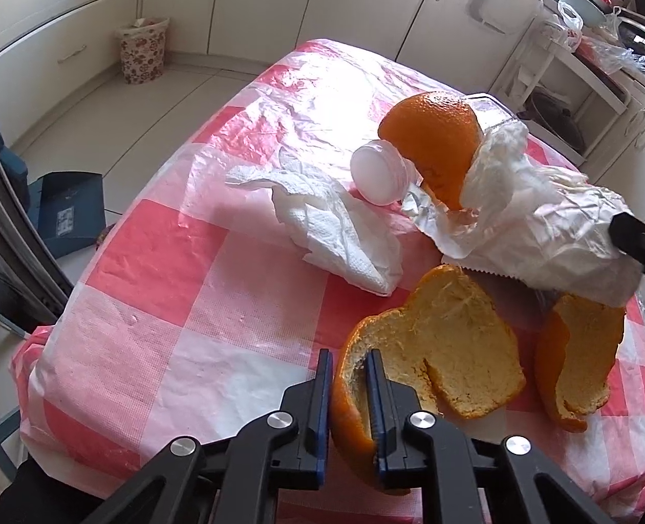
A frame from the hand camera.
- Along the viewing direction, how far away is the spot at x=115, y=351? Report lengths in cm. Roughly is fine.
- It's 10 centimeters away.
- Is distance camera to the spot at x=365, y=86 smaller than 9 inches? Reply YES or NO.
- NO
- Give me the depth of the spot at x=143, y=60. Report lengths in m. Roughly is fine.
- About 0.89 meters.
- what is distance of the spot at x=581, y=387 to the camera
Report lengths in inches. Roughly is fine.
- 5 inches from the camera.
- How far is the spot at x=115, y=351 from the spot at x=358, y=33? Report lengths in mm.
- It comes to 1184 millimeters.
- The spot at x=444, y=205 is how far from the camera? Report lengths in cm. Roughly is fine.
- That's 17 centimeters.
